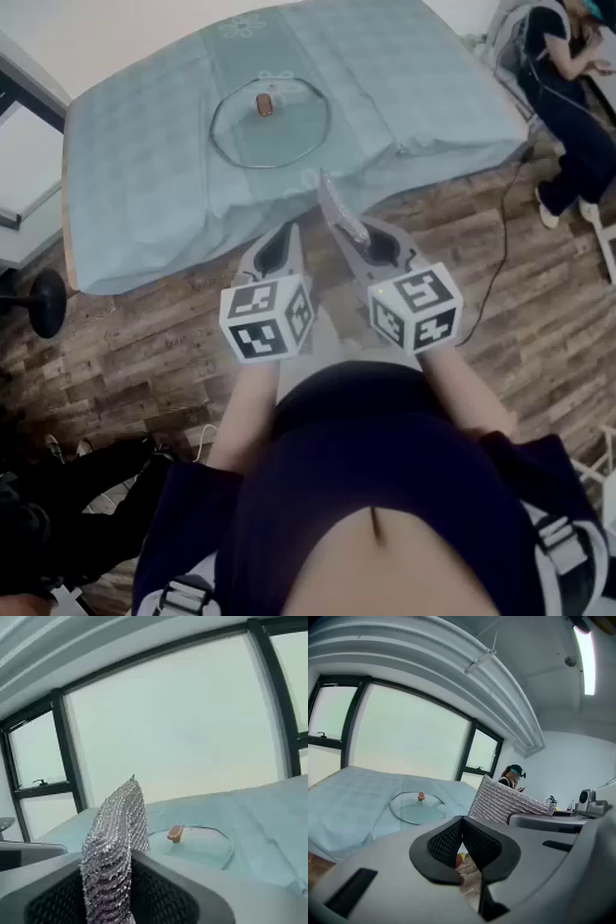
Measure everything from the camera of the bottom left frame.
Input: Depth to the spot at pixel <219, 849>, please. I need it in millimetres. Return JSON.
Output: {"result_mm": 494}
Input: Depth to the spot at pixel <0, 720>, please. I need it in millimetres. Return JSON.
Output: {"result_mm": 1640}
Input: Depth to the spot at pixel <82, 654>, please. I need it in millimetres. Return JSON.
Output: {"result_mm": 1061}
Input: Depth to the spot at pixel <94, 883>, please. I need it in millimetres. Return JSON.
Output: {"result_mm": 72}
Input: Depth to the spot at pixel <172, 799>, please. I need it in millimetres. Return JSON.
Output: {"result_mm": 1086}
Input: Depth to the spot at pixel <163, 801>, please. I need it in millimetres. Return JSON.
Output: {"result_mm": 1073}
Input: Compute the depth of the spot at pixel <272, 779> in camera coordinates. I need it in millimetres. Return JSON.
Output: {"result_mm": 1269}
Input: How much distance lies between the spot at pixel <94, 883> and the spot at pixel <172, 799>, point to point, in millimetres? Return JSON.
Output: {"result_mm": 1030}
